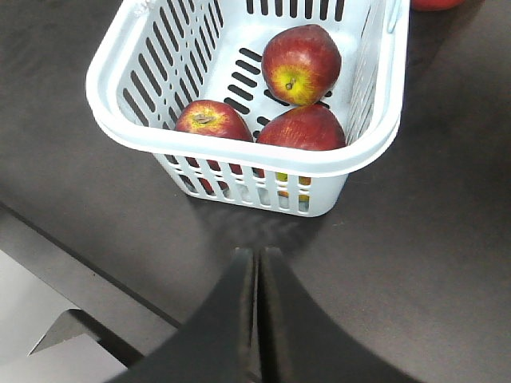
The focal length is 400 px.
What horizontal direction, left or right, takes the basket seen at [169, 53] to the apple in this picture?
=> Right.
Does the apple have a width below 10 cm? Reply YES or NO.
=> YES.
